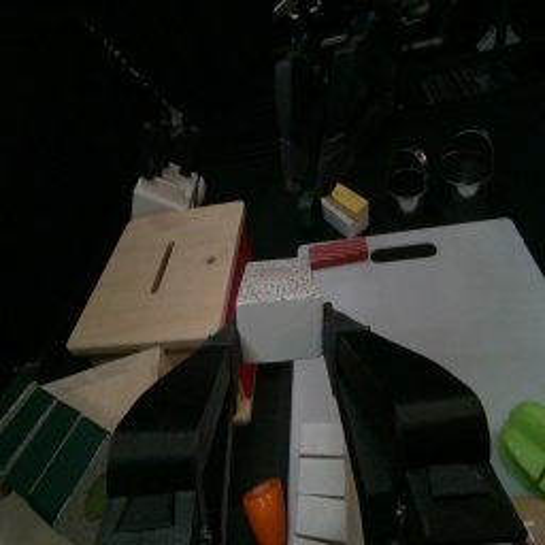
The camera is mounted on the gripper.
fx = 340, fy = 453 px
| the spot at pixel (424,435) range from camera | 0.071 metres. |
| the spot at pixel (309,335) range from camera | 0.131 metres. |
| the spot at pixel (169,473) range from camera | 0.069 metres. |
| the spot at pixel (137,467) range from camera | 0.069 metres. |
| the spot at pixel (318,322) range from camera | 0.130 metres. |
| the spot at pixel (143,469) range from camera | 0.069 metres. |
